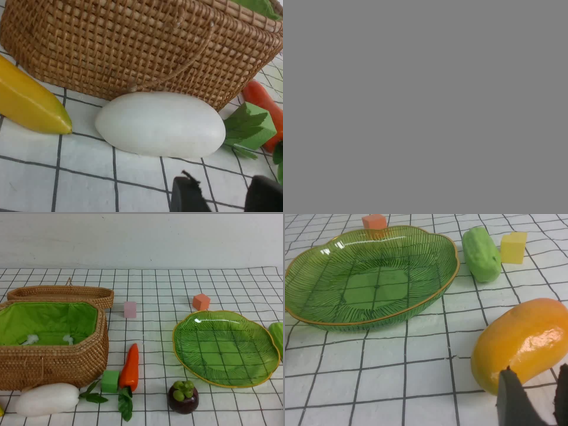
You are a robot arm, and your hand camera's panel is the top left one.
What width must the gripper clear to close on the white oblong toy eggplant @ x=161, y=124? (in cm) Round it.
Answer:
About 6cm
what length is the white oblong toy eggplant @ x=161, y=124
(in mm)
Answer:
About 120mm
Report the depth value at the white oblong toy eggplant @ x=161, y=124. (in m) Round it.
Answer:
About 0.26m
